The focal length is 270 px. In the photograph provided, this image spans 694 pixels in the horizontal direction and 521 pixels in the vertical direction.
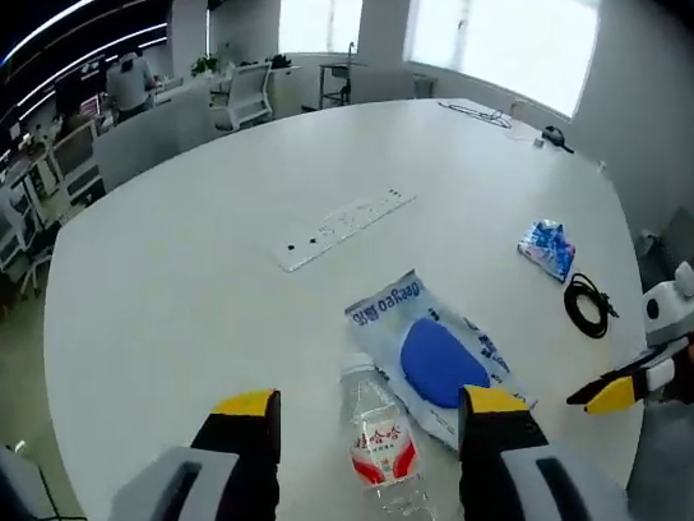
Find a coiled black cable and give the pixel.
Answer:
(588, 303)

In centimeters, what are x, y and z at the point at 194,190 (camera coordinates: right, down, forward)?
(-32.4, -14.8, 49.0)

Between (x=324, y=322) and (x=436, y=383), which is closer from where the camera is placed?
(x=436, y=383)

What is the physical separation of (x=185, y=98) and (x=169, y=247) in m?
0.663

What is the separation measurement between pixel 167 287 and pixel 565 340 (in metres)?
0.562

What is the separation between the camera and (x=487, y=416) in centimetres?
7.1

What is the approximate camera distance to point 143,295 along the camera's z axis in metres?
0.302

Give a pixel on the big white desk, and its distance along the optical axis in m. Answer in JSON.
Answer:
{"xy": [184, 287], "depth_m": 0.316}

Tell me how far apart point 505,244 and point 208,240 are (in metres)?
0.490

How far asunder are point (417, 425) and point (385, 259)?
219 millimetres

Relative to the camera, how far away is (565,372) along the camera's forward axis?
23.7cm

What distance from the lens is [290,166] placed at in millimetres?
555

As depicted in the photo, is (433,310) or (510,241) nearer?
(433,310)

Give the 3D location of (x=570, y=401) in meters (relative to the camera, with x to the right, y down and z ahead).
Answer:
(0.238, 0.151, 0.183)

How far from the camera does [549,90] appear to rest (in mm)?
1391

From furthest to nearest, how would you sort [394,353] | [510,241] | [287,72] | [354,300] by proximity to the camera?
[287,72], [510,241], [354,300], [394,353]

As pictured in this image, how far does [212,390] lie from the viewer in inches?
8.95

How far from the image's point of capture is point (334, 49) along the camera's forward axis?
8.711 feet

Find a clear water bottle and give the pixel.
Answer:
[382,452]

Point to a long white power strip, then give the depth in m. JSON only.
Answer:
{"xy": [343, 225], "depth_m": 0.414}

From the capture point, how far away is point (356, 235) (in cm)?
39.8
